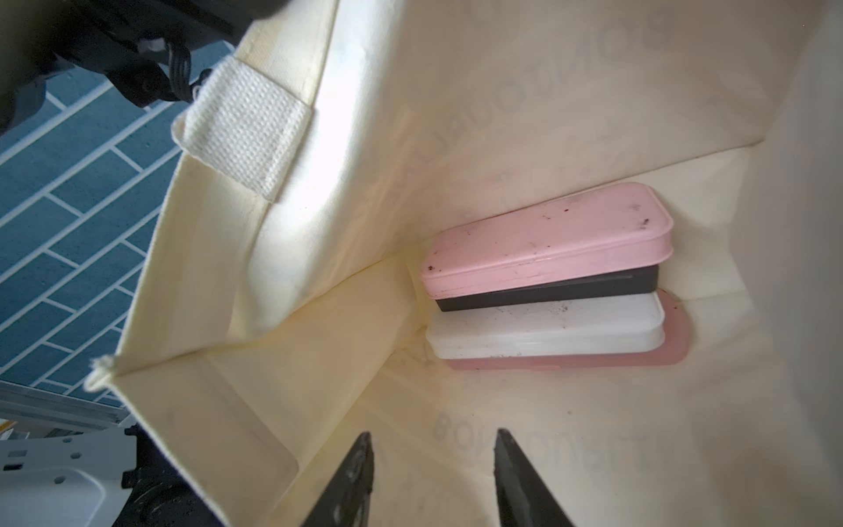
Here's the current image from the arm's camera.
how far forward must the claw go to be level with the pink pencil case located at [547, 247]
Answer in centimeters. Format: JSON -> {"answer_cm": 12.8}
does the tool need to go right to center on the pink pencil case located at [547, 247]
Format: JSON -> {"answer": true}
